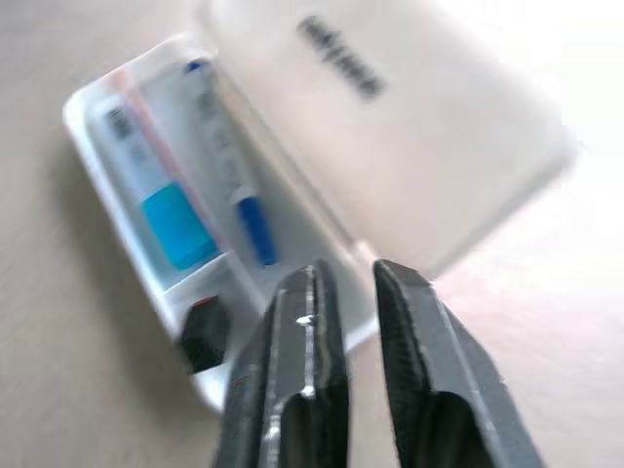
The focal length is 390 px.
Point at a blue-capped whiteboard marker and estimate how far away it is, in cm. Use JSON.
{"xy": [219, 136], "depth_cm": 20.8}
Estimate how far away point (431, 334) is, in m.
0.066
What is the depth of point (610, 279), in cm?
17.1
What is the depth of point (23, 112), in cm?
24.1
